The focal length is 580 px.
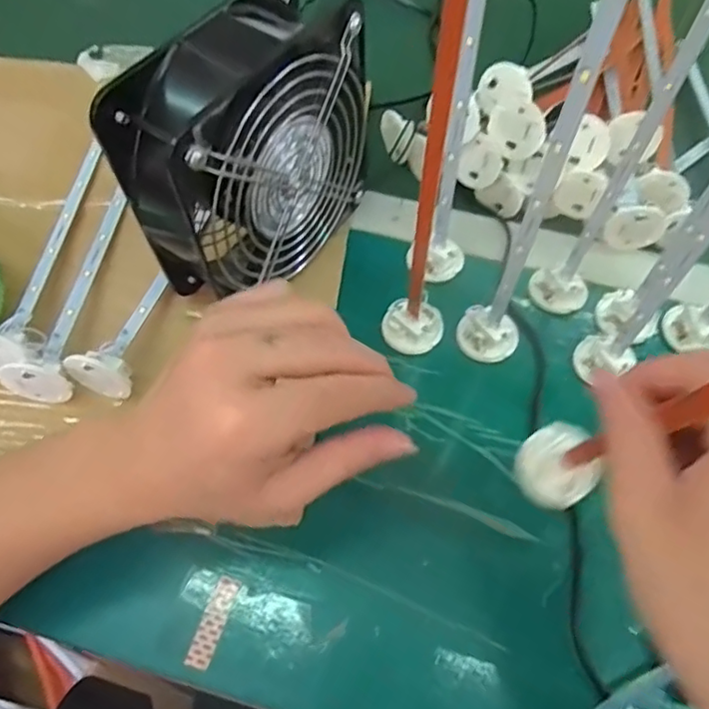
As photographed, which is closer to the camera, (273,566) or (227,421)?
(227,421)

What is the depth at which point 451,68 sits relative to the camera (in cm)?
21.7

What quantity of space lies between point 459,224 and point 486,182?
0.034 m

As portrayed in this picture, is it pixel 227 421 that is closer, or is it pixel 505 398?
pixel 227 421

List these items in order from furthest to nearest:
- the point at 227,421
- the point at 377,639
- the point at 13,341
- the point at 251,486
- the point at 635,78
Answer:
the point at 635,78, the point at 13,341, the point at 377,639, the point at 251,486, the point at 227,421

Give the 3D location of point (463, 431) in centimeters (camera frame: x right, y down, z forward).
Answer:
(6.7, 4.7, 35.0)

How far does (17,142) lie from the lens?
0.522m

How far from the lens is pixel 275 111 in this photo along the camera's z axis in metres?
0.293

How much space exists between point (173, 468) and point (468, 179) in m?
0.301

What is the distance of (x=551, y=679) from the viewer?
0.277m

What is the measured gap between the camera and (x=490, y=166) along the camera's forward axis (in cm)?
40.8

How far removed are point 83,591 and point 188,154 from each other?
22.4cm

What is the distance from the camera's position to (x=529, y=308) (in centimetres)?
39.1

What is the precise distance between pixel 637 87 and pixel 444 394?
1.091 ft

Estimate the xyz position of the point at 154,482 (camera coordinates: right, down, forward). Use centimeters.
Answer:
(-8.3, 5.4, 24.4)

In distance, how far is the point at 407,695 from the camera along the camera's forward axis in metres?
0.284

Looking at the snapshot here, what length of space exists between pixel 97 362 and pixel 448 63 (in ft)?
0.803

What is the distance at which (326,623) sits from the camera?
0.300 meters

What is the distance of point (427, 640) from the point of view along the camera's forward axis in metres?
0.293

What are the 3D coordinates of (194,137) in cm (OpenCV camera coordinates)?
(-7.0, -9.5, 25.9)

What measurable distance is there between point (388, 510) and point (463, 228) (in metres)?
0.217

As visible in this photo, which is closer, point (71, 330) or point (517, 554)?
point (517, 554)

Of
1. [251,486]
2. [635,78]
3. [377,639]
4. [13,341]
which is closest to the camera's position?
[251,486]
